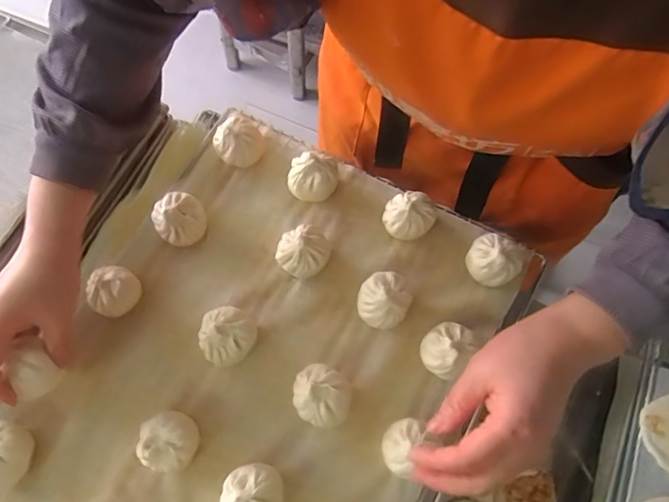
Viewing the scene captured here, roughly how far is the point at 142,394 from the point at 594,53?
0.454 m

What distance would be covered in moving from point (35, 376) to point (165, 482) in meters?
0.150

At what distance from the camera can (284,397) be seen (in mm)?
476

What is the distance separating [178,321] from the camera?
0.501 meters

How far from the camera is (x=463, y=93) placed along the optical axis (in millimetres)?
323

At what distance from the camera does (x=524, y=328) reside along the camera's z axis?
0.367 m

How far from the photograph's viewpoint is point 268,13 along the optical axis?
302 millimetres

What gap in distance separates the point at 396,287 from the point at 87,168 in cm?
28.8

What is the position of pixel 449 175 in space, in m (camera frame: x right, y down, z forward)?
(0.133, -0.088, 0.589)

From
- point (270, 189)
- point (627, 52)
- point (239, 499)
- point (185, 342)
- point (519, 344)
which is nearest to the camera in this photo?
point (627, 52)

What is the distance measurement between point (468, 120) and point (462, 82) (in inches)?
1.54

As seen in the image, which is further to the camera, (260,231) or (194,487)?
(260,231)

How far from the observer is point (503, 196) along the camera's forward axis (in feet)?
1.792

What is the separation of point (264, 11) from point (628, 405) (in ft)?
1.652

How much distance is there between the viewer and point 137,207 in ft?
1.808

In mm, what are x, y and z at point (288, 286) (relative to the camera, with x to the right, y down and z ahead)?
(-49, 37, 514)

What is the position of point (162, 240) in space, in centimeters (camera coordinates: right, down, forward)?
(-18.8, -1.2, 52.9)

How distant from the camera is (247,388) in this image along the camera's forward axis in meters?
0.477

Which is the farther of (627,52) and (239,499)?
(239,499)

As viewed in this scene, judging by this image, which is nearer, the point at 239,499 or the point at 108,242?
the point at 239,499

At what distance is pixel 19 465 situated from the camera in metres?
0.426

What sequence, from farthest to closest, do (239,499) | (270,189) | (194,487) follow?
(270,189) → (194,487) → (239,499)

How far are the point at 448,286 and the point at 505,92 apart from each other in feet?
0.799
